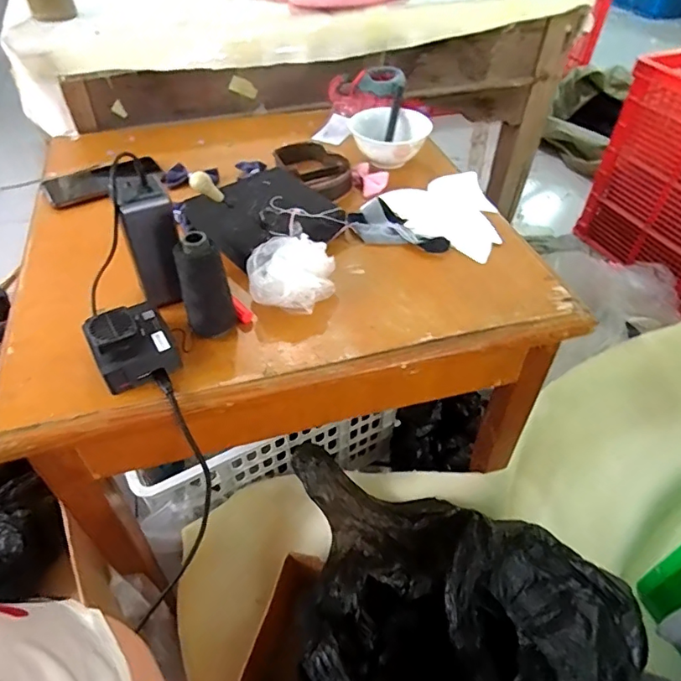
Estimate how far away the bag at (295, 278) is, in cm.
56.4
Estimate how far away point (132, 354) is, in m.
0.470
